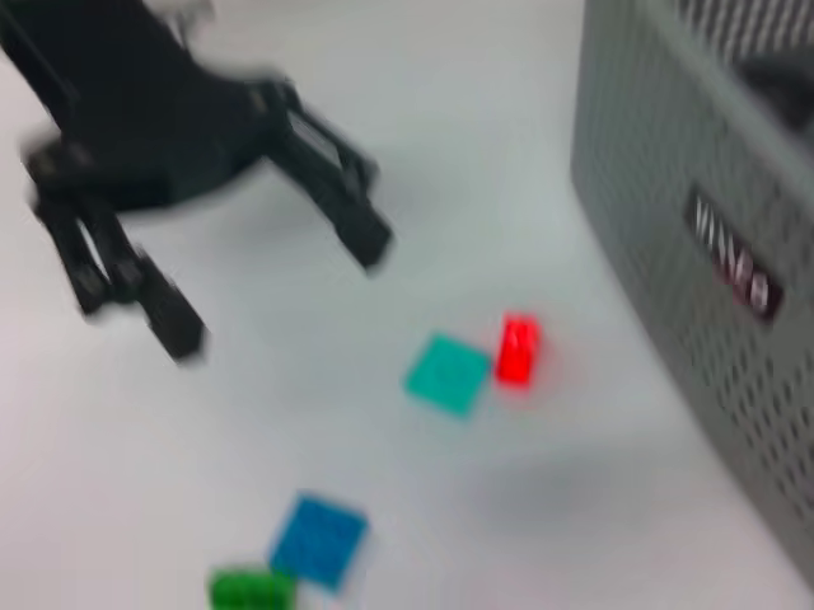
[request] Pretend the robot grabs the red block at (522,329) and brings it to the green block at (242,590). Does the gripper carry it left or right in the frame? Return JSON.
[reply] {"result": "left"}
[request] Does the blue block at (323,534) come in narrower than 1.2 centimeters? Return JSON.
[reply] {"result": false}
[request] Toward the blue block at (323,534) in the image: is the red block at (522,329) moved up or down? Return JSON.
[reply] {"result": "down"}
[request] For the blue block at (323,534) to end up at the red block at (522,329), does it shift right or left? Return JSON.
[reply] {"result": "right"}
